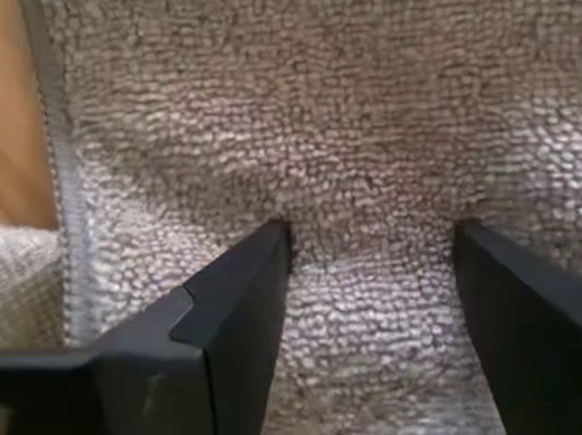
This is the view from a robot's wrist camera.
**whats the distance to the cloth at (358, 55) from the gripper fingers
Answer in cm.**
Looks like 4.0 centimeters.

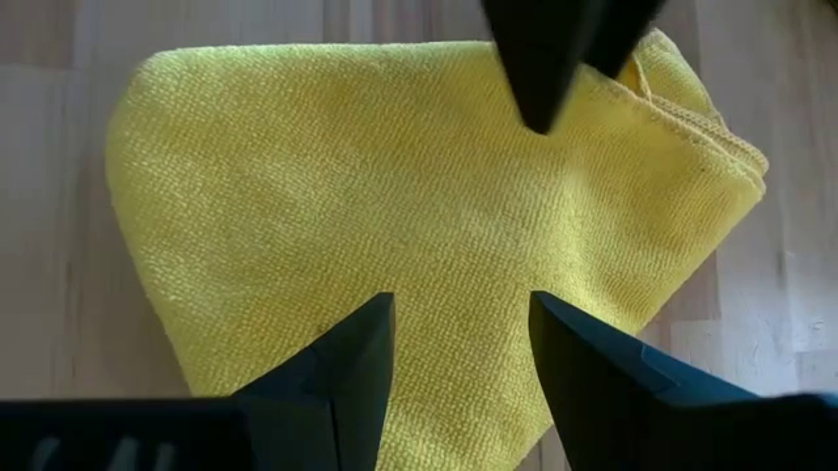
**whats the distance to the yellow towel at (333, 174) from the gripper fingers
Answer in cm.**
Looks like 7.2 centimeters.

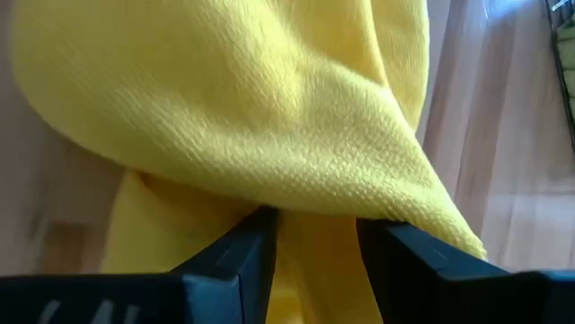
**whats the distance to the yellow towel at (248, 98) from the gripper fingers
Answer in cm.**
Looks like 4.9 centimeters.

